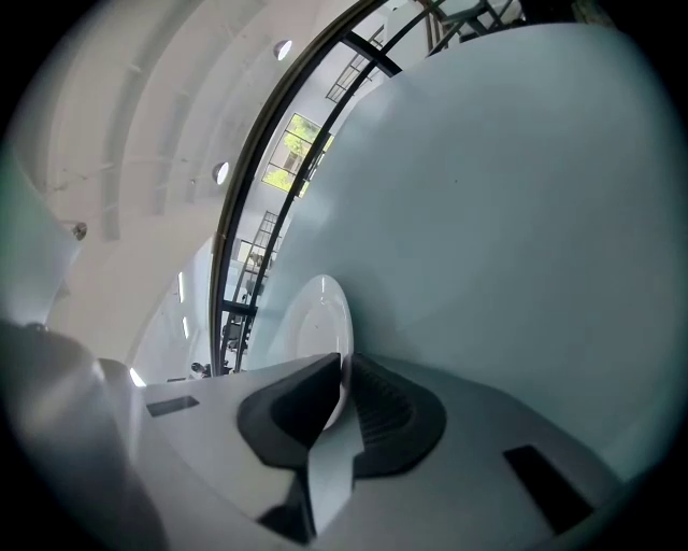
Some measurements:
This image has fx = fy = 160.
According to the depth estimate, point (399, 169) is 5.2 inches from the camera.
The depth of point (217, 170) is 104.0 inches.
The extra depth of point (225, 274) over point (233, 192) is 7.2 inches.
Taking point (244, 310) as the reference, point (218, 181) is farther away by 76.1 inches.
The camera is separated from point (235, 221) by 23.0 inches.
